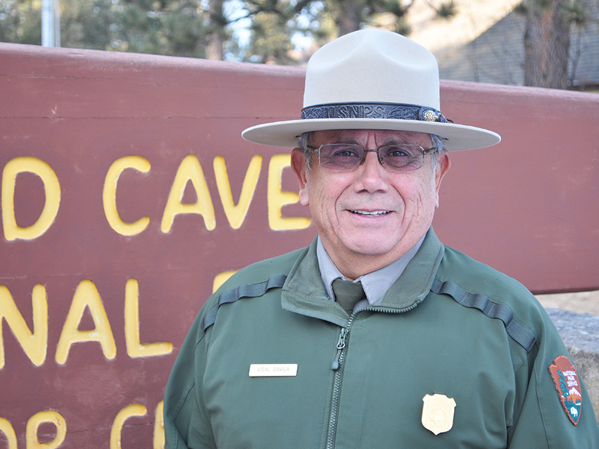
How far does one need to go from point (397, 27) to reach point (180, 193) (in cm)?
572

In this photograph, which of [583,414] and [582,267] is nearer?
[583,414]

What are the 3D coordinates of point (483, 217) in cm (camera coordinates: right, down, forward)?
(90, -4, 284)

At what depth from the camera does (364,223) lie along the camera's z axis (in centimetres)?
142

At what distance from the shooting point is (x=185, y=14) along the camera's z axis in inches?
435

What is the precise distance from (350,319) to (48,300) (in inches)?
55.4

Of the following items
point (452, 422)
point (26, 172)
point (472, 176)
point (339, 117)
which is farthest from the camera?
point (472, 176)

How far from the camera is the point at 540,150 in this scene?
291 cm

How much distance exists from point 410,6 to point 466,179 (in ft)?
17.1

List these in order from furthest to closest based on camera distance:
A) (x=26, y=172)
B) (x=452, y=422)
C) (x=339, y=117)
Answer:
(x=26, y=172)
(x=339, y=117)
(x=452, y=422)

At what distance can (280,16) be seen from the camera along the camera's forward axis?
9.42m

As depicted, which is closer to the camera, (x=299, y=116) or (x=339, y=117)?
(x=339, y=117)

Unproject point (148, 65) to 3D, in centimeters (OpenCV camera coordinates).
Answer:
(-60, -63, 232)

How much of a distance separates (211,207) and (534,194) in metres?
1.62

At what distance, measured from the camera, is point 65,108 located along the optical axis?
7.30ft

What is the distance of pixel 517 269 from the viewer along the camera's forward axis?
2.92 meters

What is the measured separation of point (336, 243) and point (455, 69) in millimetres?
17184

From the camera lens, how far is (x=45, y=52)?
219 cm

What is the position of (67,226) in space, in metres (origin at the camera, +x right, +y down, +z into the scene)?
(-0.89, 0.01, 2.26)

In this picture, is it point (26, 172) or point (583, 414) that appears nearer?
point (583, 414)

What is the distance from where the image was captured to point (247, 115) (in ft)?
8.09

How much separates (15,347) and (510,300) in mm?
1798

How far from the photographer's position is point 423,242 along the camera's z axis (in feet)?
4.86
